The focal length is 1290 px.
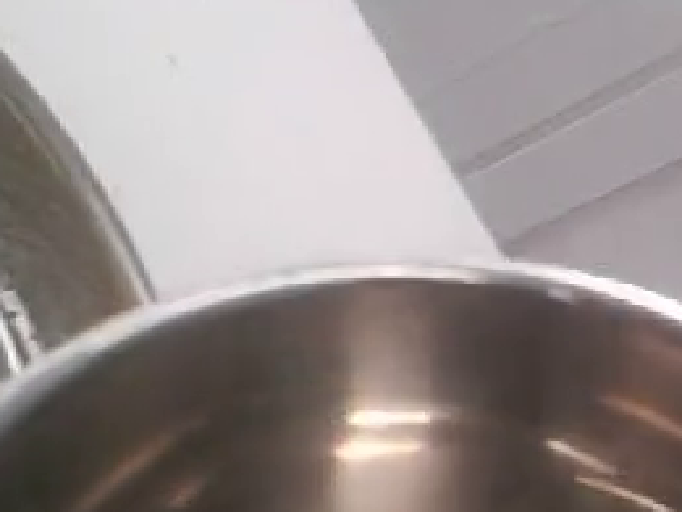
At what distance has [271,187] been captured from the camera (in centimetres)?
42.8

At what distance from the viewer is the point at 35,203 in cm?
30.0

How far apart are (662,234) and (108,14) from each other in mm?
660

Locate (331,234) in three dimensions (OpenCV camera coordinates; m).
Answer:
(-0.003, -0.007, 0.438)

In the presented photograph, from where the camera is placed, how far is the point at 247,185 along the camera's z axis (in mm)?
420

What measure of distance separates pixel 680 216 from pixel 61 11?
26.42 inches

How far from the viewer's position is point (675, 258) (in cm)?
98.3

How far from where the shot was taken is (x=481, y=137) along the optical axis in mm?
1045

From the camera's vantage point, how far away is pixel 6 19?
378 millimetres

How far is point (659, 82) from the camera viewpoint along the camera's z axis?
3.114ft

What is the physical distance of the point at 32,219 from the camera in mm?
301

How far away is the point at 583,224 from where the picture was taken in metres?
1.02

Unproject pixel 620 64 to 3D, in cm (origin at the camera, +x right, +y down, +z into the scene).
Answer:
(20.8, -14.3, 96.2)

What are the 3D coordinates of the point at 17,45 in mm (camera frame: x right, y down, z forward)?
(-90, -58, 376)
